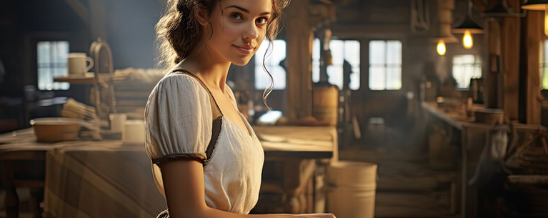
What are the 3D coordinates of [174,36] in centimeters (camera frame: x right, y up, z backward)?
(-24, 18, -140)

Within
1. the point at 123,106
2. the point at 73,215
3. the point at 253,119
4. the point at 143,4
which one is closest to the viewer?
the point at 73,215

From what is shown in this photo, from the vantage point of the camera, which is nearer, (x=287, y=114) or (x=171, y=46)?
(x=171, y=46)

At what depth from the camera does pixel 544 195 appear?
15.1 feet

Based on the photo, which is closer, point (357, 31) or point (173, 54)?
point (173, 54)

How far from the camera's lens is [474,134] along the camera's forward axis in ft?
18.5

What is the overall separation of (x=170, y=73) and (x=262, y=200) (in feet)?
11.8

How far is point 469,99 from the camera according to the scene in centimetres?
690

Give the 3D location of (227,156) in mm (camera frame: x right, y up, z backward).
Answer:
(-102, -105, -1271)

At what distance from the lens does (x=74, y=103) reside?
4.56 m

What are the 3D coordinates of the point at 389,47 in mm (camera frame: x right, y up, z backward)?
(2669, 1417, -13380)

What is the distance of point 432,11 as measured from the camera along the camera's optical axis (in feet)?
27.2

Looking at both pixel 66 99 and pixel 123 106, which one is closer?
pixel 123 106

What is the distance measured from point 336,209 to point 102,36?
274 cm

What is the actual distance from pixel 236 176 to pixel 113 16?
9.09 meters

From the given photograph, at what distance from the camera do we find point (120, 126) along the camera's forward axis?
459 cm

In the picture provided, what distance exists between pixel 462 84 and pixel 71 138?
35.1 ft

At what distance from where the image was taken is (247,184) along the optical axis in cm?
133

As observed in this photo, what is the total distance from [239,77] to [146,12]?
113 inches

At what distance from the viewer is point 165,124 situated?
3.95 ft

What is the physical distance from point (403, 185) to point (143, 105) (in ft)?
12.4

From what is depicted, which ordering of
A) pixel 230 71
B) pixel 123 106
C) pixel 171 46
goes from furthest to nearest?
pixel 230 71, pixel 123 106, pixel 171 46

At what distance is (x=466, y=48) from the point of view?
42.7 ft
